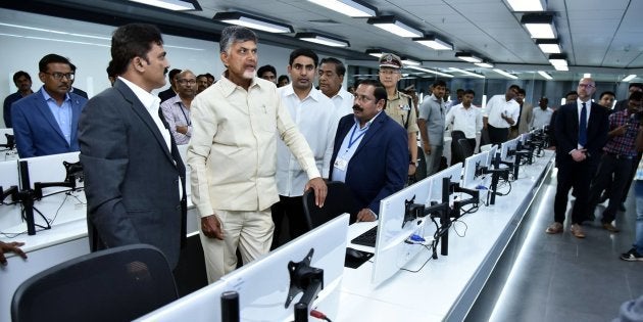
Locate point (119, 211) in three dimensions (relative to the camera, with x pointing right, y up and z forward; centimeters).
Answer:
(-65, -16, 134)

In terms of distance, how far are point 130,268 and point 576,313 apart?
2.77 m

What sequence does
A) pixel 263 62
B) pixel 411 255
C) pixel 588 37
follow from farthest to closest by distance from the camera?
pixel 263 62 → pixel 588 37 → pixel 411 255

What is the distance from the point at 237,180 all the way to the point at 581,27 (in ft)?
22.3

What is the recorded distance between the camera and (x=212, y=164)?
1.88m

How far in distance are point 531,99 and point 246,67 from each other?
44.5 ft

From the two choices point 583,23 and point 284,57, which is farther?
point 284,57

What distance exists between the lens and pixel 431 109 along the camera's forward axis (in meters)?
5.05

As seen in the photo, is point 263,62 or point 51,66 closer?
point 51,66

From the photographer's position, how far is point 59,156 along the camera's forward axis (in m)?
2.21

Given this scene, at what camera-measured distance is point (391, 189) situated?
2227 mm

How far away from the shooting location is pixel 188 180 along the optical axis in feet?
9.35

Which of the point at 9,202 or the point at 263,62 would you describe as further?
the point at 263,62

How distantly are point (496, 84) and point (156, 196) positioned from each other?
546 inches

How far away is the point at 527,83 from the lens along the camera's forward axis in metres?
13.8

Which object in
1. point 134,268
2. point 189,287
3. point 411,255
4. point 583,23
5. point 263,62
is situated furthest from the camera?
point 263,62

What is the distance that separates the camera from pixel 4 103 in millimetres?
5574

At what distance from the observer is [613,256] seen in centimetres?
373

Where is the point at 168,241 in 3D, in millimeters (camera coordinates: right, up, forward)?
(-561, -296, 1536)

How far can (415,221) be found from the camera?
1.71 meters

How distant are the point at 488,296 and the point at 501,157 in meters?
1.69

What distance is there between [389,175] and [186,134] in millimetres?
2120

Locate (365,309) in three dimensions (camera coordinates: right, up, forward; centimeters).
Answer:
(15, -49, 138)
